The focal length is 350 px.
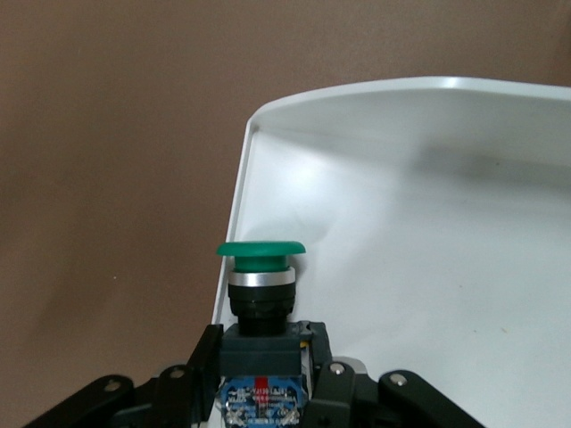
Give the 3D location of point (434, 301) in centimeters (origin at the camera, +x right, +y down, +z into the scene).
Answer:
(7.6, 4.4, 17.7)

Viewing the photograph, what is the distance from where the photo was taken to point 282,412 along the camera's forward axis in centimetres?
13.4

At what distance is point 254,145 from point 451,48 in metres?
0.181

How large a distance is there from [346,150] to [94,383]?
0.478ft

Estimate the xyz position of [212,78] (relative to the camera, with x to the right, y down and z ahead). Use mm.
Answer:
(-59, -108, 271)

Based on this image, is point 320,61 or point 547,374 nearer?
point 547,374

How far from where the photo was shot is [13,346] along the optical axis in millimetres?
262

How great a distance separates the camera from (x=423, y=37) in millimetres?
261

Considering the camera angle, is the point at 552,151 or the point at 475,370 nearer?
the point at 552,151

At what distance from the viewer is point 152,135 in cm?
27.0

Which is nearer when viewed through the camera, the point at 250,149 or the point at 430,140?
the point at 430,140

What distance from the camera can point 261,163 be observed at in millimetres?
187

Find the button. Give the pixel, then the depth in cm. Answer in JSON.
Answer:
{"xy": [260, 290], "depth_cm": 14.0}

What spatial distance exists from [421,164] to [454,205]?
0.027 meters

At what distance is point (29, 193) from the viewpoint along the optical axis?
0.895ft

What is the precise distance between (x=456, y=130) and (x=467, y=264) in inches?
2.72

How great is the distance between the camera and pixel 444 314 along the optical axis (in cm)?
17.6

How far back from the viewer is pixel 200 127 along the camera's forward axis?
26.8 cm
